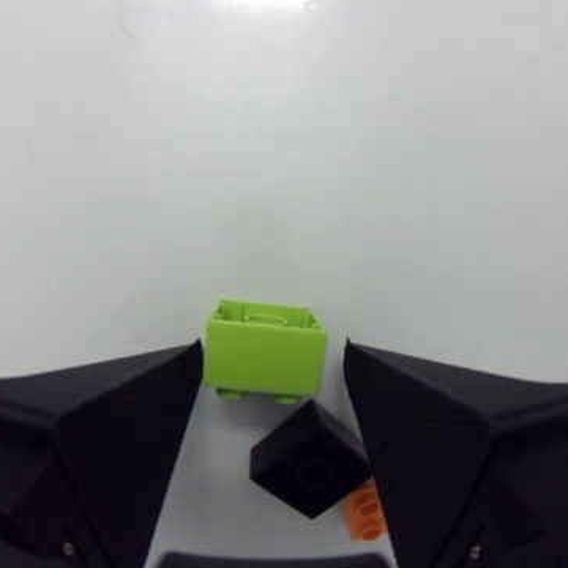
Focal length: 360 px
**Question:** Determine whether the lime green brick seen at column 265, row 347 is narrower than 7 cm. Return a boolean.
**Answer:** true

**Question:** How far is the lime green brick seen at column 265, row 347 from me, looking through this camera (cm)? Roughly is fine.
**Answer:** 9

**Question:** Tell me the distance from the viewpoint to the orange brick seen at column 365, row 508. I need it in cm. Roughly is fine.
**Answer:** 11

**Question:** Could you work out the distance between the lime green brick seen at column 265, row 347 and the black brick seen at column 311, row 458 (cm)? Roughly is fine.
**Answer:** 4

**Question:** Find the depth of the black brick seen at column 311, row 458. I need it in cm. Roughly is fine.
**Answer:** 10

